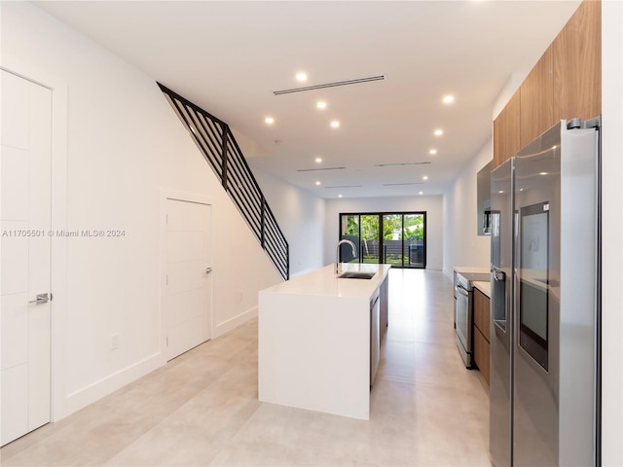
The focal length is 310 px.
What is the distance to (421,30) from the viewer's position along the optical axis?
7.95 ft

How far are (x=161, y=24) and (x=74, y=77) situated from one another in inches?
31.9

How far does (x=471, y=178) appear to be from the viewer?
6.52m

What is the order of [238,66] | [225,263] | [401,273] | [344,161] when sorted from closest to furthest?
[238,66] → [225,263] → [344,161] → [401,273]

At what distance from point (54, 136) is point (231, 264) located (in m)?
2.59

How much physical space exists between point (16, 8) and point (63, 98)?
57 cm

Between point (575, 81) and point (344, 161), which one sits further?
point (344, 161)

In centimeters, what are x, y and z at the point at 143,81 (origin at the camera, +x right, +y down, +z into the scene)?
(-166, -150, 308)

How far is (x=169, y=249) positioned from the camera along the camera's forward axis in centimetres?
342

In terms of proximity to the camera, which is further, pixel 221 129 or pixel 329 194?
pixel 329 194

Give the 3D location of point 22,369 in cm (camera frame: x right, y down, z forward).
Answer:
(-195, 92, 211)

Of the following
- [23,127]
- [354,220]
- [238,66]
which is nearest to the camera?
[23,127]

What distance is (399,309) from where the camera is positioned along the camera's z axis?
5.70m

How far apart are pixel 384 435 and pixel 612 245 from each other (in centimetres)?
182

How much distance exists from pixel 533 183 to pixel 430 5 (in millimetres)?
1640

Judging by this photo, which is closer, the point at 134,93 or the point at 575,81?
the point at 575,81

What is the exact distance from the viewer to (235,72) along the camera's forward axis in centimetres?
305

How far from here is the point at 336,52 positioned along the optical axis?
2691 mm

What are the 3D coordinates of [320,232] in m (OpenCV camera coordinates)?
(0.38, -0.06, 12.91)

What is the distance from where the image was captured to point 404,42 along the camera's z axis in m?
2.57

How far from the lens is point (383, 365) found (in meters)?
3.30

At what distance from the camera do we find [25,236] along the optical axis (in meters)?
2.12

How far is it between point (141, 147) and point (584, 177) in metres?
3.34
